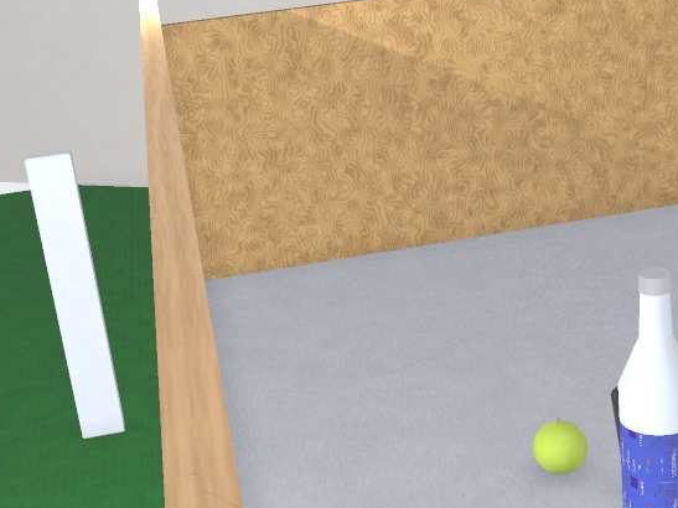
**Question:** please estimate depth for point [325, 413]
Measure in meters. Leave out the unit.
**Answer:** 1.63

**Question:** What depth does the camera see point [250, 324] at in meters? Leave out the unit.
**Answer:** 1.96

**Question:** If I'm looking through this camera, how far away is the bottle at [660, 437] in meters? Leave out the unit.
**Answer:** 1.16

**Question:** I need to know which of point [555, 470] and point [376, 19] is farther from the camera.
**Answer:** point [376, 19]

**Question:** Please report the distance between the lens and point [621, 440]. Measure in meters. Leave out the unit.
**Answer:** 1.20

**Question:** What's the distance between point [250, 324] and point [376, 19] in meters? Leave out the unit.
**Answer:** 0.56

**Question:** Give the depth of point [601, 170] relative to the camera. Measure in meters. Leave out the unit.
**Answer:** 2.24

